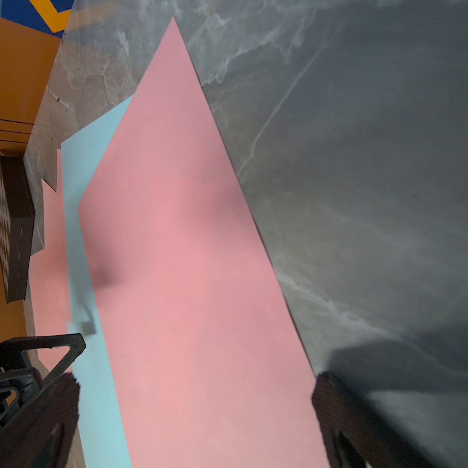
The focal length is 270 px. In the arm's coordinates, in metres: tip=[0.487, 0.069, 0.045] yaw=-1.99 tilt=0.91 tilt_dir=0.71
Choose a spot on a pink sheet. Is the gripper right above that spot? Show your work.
Pink sheet: at (212, 372)
Going straight down, the gripper lands at: (263, 350)
Offset right in the image ≈ -0.033 m
Offset up in the image ≈ -0.027 m
Image right, in the arm's axes = (cos(yaw), sin(yaw)) = (cos(-1.99), sin(-1.99)) = (-0.407, -0.913)
Image up, in the arm's axes = (-sin(yaw), cos(yaw)) = (0.913, -0.407)
Move = offset right * image right + offset up * image up = -0.033 * (-0.407, -0.913) + (-0.027) * (0.913, -0.407) = (-0.011, 0.041) m
Target = tip + move = (0.487, 0.069) + (-0.011, 0.041) = (0.476, 0.110) m
Length of the move = sqrt((-0.011)^2 + 0.041^2) = 0.042 m
Lined up (within 0.02 m)? 0.042 >= 0.02, so no
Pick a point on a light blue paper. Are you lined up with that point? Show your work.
Light blue paper: at (100, 423)
Going straight down, the gripper lands at: (263, 350)
Offset right in the image ≈ -0.213 m
Offset up in the image ≈ -0.173 m
Image right, in the arm's axes = (cos(yaw), sin(yaw)) = (cos(-1.99), sin(-1.99)) = (-0.407, -0.913)
Image up, in the arm's axes = (-sin(yaw), cos(yaw)) = (0.913, -0.407)
Move = offset right * image right + offset up * image up = -0.213 * (-0.407, -0.913) + (-0.173) * (0.913, -0.407) = (-0.071, 0.265) m
Target = tip + move = (0.487, 0.069) + (-0.071, 0.265) = (0.416, 0.334) m
Length of the move = sqrt((-0.071)^2 + 0.265^2) = 0.274 m
Lined up (within 0.02 m)? 0.274 >= 0.02, so no
